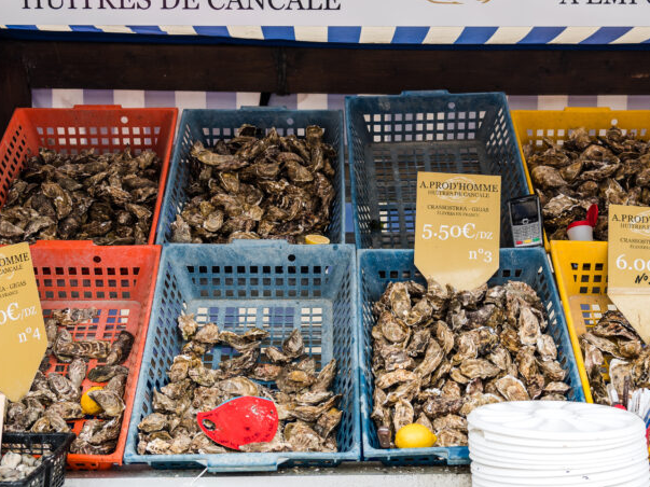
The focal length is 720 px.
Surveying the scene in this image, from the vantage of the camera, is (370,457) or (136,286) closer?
(370,457)

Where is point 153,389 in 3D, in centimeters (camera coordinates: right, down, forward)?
(-54, 46, 228)

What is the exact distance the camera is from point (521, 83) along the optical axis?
11.3 feet

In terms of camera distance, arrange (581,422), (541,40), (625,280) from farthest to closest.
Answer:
(541,40) → (625,280) → (581,422)

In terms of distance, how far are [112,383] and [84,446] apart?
29 cm

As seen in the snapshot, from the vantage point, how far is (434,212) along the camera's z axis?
256 centimetres

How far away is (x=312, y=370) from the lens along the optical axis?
2.44m

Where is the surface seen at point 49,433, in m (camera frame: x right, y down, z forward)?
(-0.75, 0.52, 2.00)

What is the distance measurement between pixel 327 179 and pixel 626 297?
4.23 feet

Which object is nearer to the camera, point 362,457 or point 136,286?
point 362,457

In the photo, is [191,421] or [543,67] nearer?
[191,421]

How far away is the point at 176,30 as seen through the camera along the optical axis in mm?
3276

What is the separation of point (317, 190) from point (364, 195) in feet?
0.69

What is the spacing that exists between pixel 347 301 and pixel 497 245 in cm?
58

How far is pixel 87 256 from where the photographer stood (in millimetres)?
2676

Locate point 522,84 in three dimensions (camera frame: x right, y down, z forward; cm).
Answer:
(95, -77, 344)

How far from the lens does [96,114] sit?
3.27 metres

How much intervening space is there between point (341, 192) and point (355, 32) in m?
0.71

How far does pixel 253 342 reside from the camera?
2.52 m

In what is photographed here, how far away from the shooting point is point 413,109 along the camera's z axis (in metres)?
3.30

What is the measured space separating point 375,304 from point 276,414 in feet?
2.00

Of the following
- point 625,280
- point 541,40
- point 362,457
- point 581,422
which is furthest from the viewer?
point 541,40

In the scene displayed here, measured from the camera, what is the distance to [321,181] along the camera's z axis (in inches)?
119
